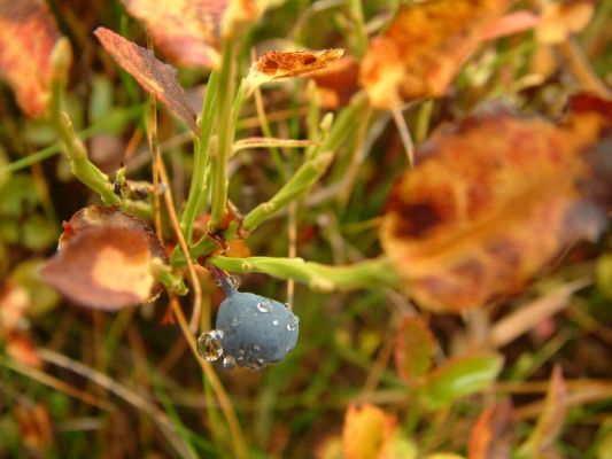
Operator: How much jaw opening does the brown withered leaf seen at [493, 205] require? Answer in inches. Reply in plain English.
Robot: In reality, the brown withered leaf seen at [493, 205] is 0.5in wide.
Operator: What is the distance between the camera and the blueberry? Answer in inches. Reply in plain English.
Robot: In camera coordinates, the blueberry has a depth of 4.2in.
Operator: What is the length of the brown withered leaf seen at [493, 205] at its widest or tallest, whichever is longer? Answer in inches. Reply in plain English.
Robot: The overall length of the brown withered leaf seen at [493, 205] works out to 0.7in.
